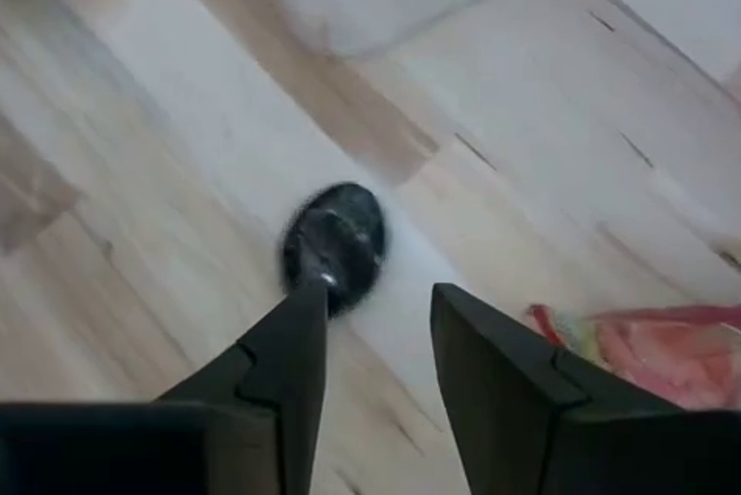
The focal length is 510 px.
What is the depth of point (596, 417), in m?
0.05
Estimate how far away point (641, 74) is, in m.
0.21
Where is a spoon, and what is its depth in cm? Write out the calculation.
Location: (334, 238)
Edge pixels: (291, 217), (378, 273)
Size in the image = √((378 - 291)² + (273 - 217)²) = 103 px
Actual size ≈ 4.0 cm
Depth = focal length · actual size / size in the image = 510 · 4.0 / 103 = 19.8 cm
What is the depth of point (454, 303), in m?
0.09
